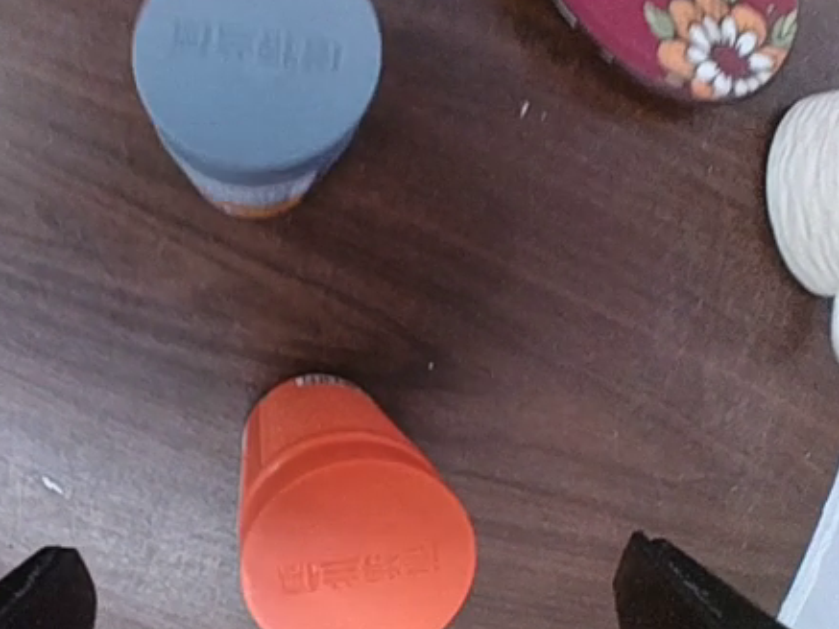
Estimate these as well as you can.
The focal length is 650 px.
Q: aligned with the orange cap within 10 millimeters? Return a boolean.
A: False
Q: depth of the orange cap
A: 125 millimeters or so.
